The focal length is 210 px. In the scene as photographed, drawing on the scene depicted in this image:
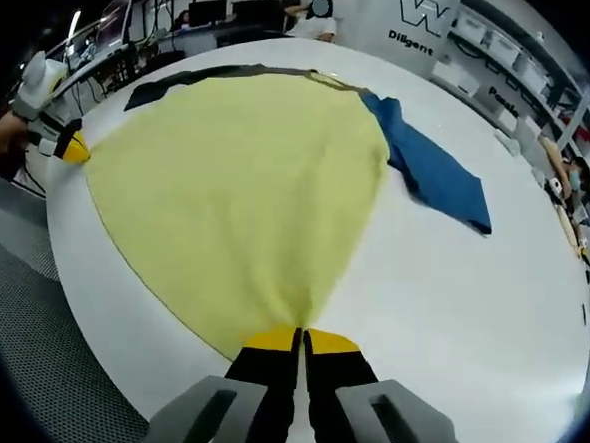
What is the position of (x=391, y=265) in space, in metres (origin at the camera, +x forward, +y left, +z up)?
(0.149, -0.074, -0.033)

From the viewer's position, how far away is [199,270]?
129 mm

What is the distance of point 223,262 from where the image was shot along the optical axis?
133 mm

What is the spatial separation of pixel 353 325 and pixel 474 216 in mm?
204

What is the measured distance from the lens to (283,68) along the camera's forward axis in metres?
0.364

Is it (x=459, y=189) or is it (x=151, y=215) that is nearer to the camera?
(x=151, y=215)

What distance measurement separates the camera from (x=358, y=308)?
129mm

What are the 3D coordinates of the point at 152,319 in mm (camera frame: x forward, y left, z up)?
(107, 97, -65)

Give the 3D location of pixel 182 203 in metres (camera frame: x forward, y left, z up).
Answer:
(0.156, 0.092, 0.016)

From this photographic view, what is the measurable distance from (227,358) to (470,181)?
0.356 meters

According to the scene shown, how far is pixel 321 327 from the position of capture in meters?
0.120

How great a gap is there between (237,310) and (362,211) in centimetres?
12.2

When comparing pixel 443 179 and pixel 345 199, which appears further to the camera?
pixel 443 179

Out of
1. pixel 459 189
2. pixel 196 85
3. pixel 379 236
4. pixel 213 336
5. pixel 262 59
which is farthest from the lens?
pixel 262 59

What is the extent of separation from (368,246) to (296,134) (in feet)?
0.467

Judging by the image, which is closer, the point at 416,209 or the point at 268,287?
the point at 268,287

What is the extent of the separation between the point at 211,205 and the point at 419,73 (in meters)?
2.682

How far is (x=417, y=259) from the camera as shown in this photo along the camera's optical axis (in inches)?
6.06

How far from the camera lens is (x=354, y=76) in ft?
1.334

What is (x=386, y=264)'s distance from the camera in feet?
0.488

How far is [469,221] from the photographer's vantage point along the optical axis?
7.36 inches

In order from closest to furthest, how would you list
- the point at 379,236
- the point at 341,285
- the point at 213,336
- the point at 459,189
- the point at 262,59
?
the point at 213,336 → the point at 341,285 → the point at 379,236 → the point at 459,189 → the point at 262,59

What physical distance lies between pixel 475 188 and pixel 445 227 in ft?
0.418
